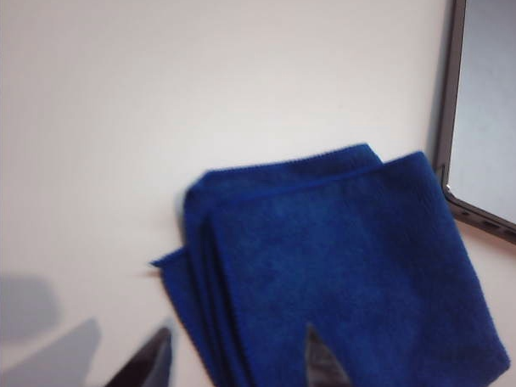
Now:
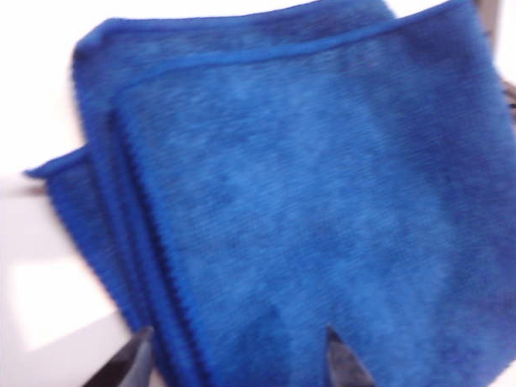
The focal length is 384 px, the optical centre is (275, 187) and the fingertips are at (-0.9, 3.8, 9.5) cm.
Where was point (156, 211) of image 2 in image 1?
[230, 286]
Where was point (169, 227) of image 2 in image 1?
[236, 296]
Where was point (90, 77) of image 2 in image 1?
[193, 205]
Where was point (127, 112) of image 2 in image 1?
[215, 226]
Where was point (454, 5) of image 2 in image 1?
[413, 157]
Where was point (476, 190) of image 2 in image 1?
[435, 274]
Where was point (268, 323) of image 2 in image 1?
[295, 362]
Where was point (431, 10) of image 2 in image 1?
[398, 159]
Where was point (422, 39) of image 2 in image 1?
[393, 176]
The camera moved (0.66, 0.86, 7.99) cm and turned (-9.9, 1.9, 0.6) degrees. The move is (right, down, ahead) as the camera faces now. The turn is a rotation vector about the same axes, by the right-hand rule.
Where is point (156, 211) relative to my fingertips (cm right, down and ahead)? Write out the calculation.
Same point in image 1: (230, 286)
Lens distortion: small
With the camera's turn undone = (230, 286) rotated by (9.9, -1.9, -0.6) degrees = (219, 218)
Shift in x = 219 - 156 = 63 px
Pixels from centre = 219 - 275 = -56 px
Depth = (focal length * move right - pixels from centre * move ahead) / shift = (384 * 0.66 - (-56) * 7.99) / 63 = (253.44 - (-447.44)) / 63 = 700.88 / 63 = 11.1 cm
Right of the camera = (x - centre x) * depth / focal length = (156 - 275) * 11.1 / 384 = -3.4 cm
Down from the camera = (y - centre y) * depth / focal length = (211 - 187) * 11.1 / 384 = 0.7 cm
Offset = (right, down, depth) - fingertips = (-3.4, 0.7, 11.1) - (-0.9, 3.8, 9.5) = (-2.5, -3.1, 1.6) cm
Between the fingers? no
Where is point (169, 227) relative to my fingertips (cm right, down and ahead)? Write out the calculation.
Same point in image 1: (236, 296)
Lens distortion: small
With the camera's turn undone = (236, 296) rotated by (9.9, -1.9, -0.6) degrees = (225, 228)
Shift in x = 225 - 169 = 56 px
Pixels from centre = 225 - 275 = -50 px
Depth = (focal length * move right - pixels from centre * move ahead) / shift = (384 * 0.66 - (-50) * 7.99) / 56 = (253.44 - (-399.5)) / 56 = 652.94 / 56 = 11.7 cm
Right of the camera = (x - centre x) * depth / focal length = (169 - 275) * 11.7 / 384 = -3.2 cm
Down from the camera = (y - centre y) * depth / focal length = (227 - 187) * 11.7 / 384 = 1.2 cm
Offset = (right, down, depth) - fingertips = (-3.2, 1.2, 11.7) - (-0.9, 3.8, 9.5) = (-2.3, -2.6, 2.2) cm
Between the fingers? no
